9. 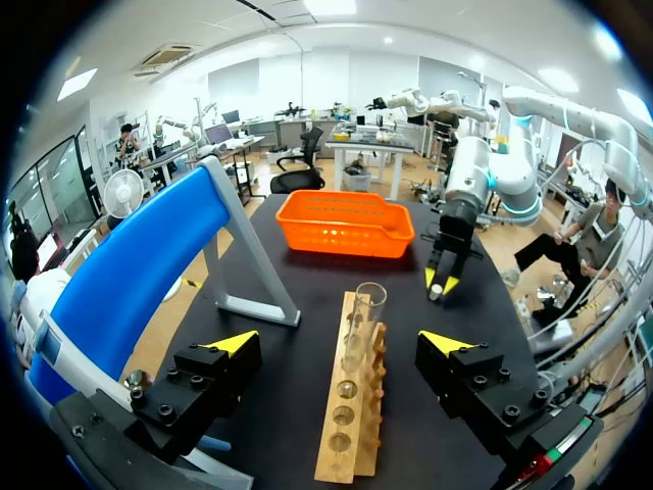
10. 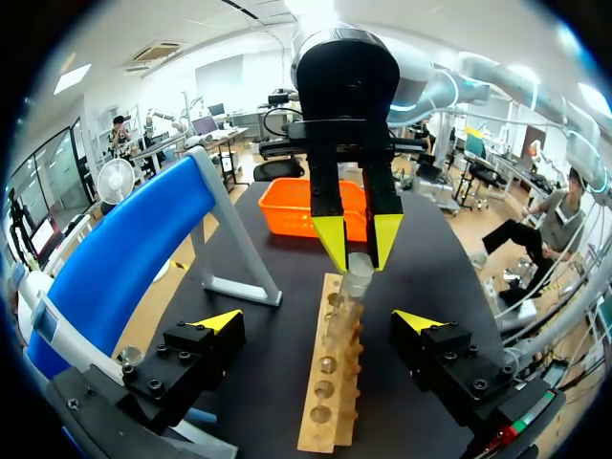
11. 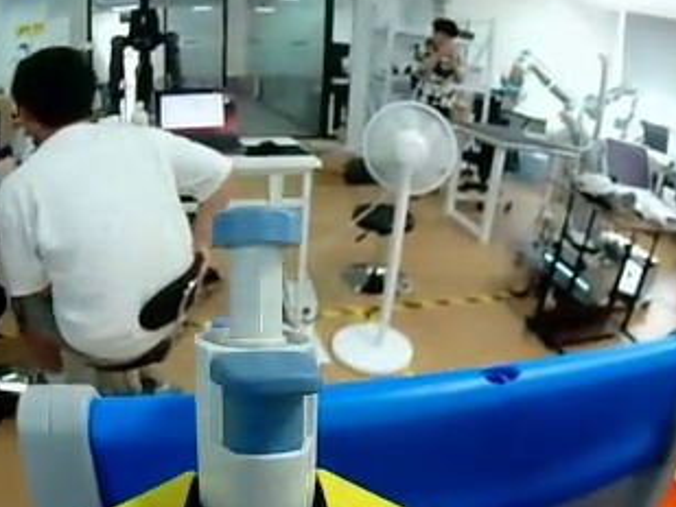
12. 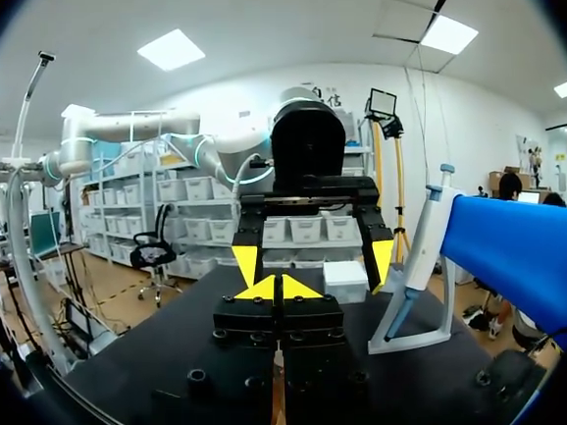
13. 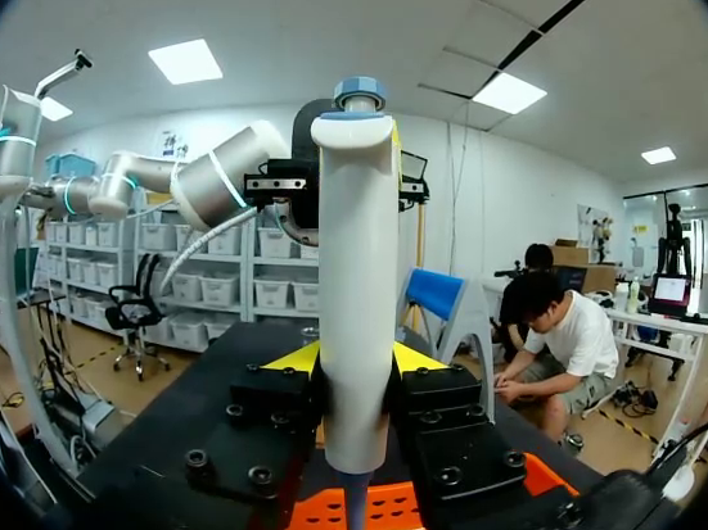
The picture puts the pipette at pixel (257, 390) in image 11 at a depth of 3.0 inches.
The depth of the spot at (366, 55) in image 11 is 172.1 inches.
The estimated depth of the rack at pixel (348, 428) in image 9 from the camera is 6.3 inches.
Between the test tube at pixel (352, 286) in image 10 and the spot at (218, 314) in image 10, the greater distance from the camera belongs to the spot at (218, 314) in image 10.
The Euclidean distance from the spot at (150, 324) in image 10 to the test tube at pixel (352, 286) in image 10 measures 62.9 inches.
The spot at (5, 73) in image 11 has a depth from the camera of 162.1 inches.
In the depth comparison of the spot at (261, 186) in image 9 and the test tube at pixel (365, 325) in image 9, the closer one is the test tube at pixel (365, 325) in image 9.
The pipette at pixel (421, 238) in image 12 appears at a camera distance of 7.4 inches.
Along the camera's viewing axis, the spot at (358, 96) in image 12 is 82.1 inches out.
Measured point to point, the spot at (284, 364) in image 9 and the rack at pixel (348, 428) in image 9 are 6.3 inches apart.
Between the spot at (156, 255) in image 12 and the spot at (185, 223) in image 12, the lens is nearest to the spot at (156, 255) in image 12.
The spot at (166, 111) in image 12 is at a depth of 21.2 inches.
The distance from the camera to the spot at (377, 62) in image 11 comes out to 169.3 inches.
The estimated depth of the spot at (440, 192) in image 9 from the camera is 83.5 inches.
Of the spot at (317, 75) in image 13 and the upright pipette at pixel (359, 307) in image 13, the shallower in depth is the upright pipette at pixel (359, 307) in image 13.
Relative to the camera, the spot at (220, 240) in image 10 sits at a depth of 18.7 inches.
